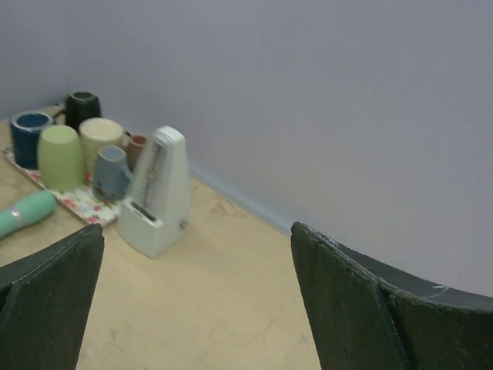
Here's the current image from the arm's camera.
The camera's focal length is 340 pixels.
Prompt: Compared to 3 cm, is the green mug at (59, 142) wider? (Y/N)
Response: Y

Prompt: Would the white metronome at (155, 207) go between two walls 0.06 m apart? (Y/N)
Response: N

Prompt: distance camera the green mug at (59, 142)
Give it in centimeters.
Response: In camera coordinates, the green mug at (59, 142) has a depth of 56.7 cm.

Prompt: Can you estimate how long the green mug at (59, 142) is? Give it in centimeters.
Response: The actual length of the green mug at (59, 142) is close to 12.2 cm.

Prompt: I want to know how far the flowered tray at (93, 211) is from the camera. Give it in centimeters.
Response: The flowered tray at (93, 211) appears at a camera distance of 59.9 cm.

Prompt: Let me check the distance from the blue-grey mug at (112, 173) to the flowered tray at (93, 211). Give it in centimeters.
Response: The actual distance between the blue-grey mug at (112, 173) and the flowered tray at (93, 211) is close to 7.6 cm.

